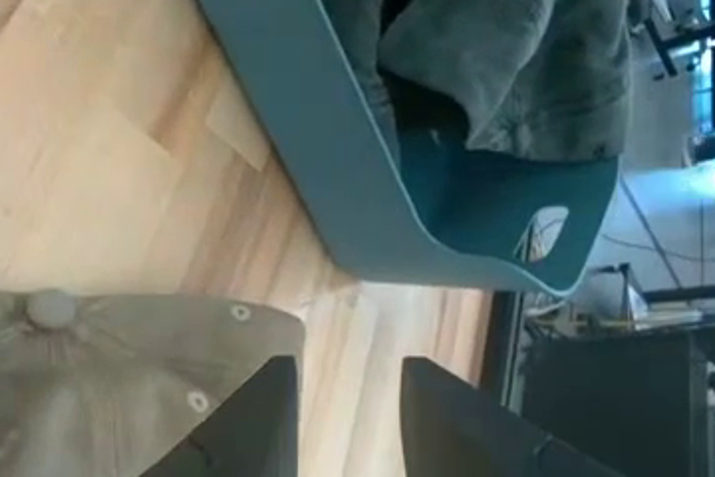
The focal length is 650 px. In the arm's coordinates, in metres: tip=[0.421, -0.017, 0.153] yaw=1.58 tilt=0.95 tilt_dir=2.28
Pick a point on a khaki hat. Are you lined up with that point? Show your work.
Khaki hat: at (4, 408)
Going straight down, the gripper lands at: (49, 390)
Gap right in the picture: about -0.011 m
Gap up in the picture: about -0.005 m
Picture right, in the arm's axes = (cos(yaw), sin(yaw)) = (cos(1.58), sin(1.58)) = (-0.009, 1.000)
Picture up, in the arm's axes = (-sin(yaw), cos(yaw)) = (-1.000, -0.009)
Move = gap right * picture right + gap up * picture up = -0.011 * (-0.009, 1.000) + (-0.005) * (-1.000, -0.009) = (0.005, -0.011) m
Goal = tip + move = (0.421, -0.017) + (0.005, -0.011) = (0.426, -0.028) m
Distance to move = sqrt(0.005^2 + (-0.011)^2) = 0.012 m
Lined up (within 0.02 m)? 0.012 < 0.02, so yes
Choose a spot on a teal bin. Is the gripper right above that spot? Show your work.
Teal bin: at (340, 171)
Going straight down, the gripper lands at: (49, 390)
Gap right in the picture: about 0.143 m
Gap up in the picture: about 0.107 m
Picture right, in the arm's axes = (cos(yaw), sin(yaw)) = (cos(1.58), sin(1.58)) = (-0.009, 1.000)
Picture up, in the arm's axes = (-sin(yaw), cos(yaw)) = (-1.000, -0.009)
Move = gap right * picture right + gap up * picture up = 0.143 * (-0.009, 1.000) + 0.107 * (-1.000, -0.009) = (-0.108, 0.142) m
Goal = tip + move = (0.421, -0.017) + (-0.108, 0.142) = (0.313, 0.125) m
Distance to move = sqrt((-0.108)^2 + 0.142^2) = 0.178 m
Lined up (within 0.02 m)? 0.178 >= 0.02, so no
